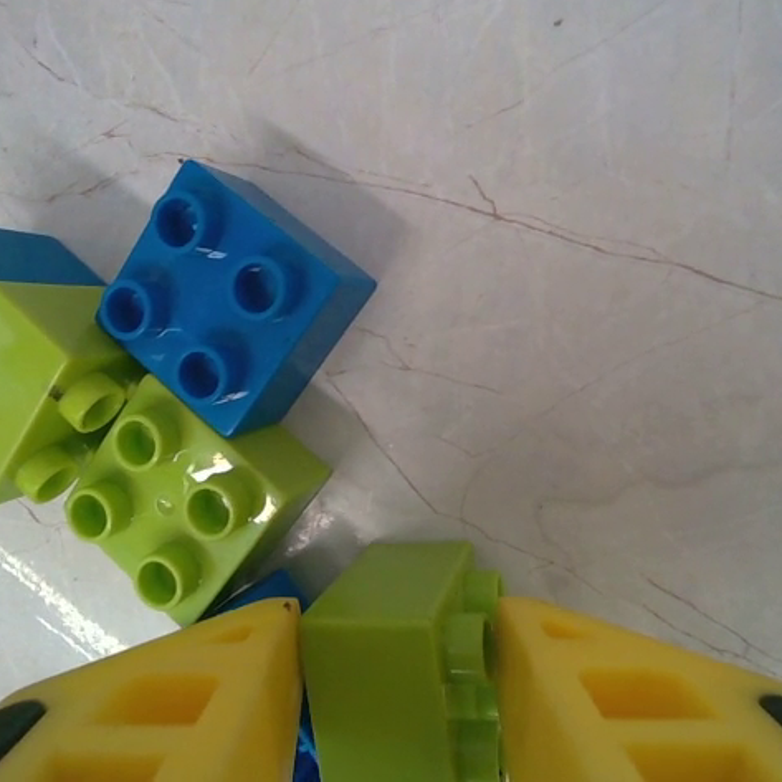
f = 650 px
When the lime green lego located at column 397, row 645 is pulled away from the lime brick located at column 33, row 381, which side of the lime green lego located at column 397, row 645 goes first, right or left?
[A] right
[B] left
A

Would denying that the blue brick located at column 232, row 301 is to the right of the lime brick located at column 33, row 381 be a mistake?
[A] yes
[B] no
A

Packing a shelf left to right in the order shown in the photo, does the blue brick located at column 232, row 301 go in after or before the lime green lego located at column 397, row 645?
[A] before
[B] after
A

